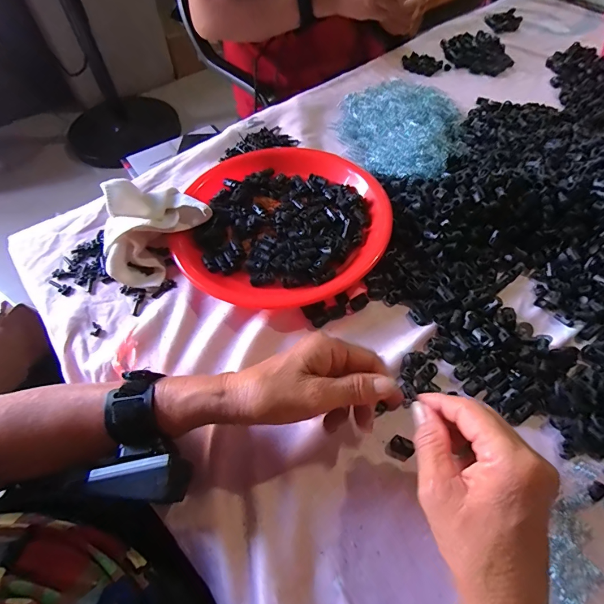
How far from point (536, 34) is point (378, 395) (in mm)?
868

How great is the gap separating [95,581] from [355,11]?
31.43 inches

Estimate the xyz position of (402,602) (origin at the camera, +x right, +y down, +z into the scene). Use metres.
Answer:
(0.073, 0.218, 0.263)

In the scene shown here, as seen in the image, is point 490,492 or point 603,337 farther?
point 603,337

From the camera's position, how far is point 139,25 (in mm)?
1333

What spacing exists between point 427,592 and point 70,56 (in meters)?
1.583

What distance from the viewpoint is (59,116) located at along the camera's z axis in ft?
4.266

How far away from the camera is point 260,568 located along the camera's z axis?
0.268 meters

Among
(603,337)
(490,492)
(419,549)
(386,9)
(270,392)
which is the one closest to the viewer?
(490,492)

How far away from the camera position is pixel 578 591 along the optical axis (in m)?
0.268

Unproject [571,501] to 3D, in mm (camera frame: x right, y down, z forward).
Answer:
(221, 164, 298)

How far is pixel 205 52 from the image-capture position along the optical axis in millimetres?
711

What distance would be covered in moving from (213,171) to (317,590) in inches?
18.18

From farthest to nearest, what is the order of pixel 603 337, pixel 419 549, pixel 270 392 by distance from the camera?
pixel 603 337 > pixel 419 549 > pixel 270 392

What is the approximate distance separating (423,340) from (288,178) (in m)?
0.276

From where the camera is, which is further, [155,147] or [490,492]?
[155,147]

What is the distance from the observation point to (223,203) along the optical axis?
18.28 inches

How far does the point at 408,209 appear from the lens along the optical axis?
0.440 m

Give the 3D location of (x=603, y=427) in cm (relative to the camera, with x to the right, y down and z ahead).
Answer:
(26.0, 10.8, 31.2)

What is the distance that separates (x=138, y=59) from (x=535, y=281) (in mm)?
1654

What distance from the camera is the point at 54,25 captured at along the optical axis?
1053 millimetres

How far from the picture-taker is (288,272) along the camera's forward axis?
39.9cm

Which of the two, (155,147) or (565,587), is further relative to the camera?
(155,147)
